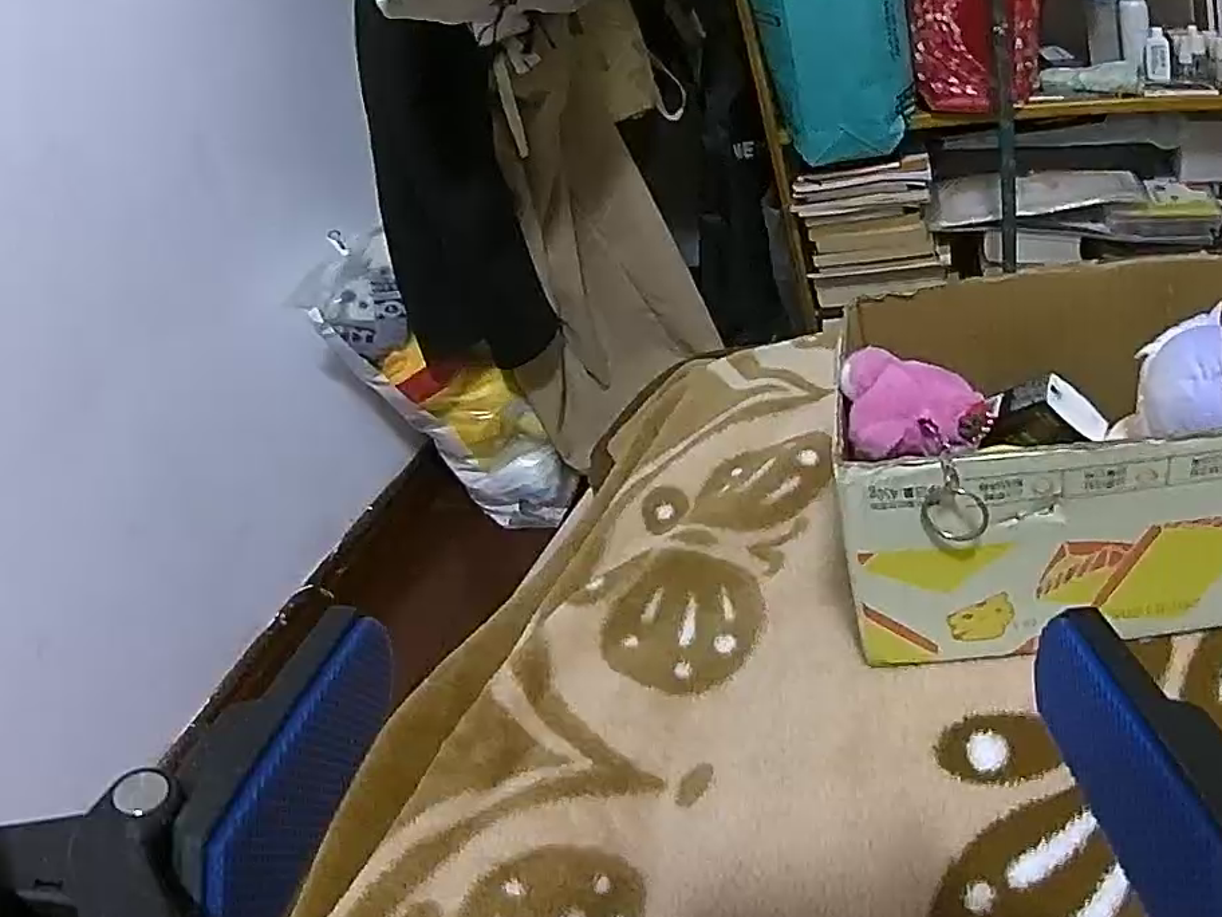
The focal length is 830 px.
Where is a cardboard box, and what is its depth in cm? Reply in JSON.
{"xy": [1130, 531], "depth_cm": 27.5}
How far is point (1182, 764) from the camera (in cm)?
7.0
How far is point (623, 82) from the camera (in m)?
1.05
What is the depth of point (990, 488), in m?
0.28
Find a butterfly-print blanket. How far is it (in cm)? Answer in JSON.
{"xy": [728, 853], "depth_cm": 28.5}
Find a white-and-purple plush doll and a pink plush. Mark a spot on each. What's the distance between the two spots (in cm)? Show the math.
White-and-purple plush doll: pixel (1217, 377), depth ≈ 28.8 cm
Pink plush: pixel (902, 397), depth ≈ 30.1 cm
Offset across the image ≈ 13.2 cm
Depth offset = 30.1 − 28.8 = 1.3 cm
Straight-line distance = √(offset across the image² + depth offset²) = √(13.2² + 1.3²) = 13.3 cm
